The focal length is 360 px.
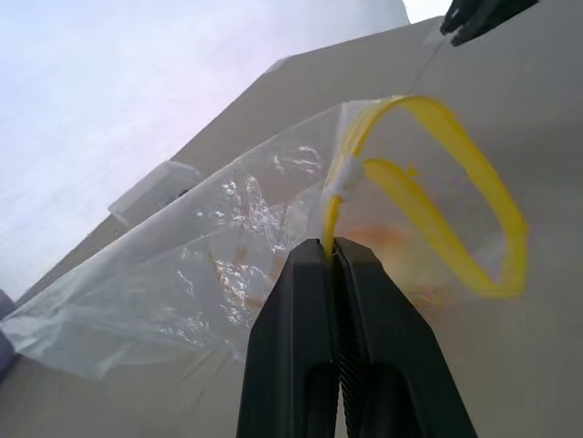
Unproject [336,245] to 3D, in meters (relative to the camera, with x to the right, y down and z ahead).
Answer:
(0.011, 0.006, 0.089)

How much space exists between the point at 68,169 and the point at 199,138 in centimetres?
27.7

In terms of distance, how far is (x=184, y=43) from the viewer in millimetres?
789

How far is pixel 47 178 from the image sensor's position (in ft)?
2.220

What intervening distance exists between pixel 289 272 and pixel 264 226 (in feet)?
0.211

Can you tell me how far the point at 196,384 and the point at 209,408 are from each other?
2.0 centimetres

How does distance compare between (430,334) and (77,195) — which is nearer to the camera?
(430,334)

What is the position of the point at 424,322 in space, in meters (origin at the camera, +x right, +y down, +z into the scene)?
(0.024, 0.019, 0.066)

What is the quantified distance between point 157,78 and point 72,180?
0.907ft

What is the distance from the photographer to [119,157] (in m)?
0.756

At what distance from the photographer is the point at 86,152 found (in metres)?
0.711

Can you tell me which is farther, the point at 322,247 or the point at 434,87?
the point at 434,87

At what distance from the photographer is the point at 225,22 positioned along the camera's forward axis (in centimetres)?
84.0

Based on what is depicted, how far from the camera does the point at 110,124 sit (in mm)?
730

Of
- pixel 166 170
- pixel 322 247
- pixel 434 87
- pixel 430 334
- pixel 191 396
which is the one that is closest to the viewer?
pixel 430 334

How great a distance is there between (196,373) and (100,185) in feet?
2.036

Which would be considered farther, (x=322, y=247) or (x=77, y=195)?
(x=77, y=195)

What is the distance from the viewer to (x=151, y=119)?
78.4cm

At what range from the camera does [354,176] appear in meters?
0.097

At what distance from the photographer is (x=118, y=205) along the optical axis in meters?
0.495

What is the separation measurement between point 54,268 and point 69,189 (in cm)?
23.9

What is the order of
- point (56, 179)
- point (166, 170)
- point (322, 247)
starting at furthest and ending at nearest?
point (56, 179) → point (166, 170) → point (322, 247)

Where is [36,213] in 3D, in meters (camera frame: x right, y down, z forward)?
(-0.484, -0.013, 0.675)
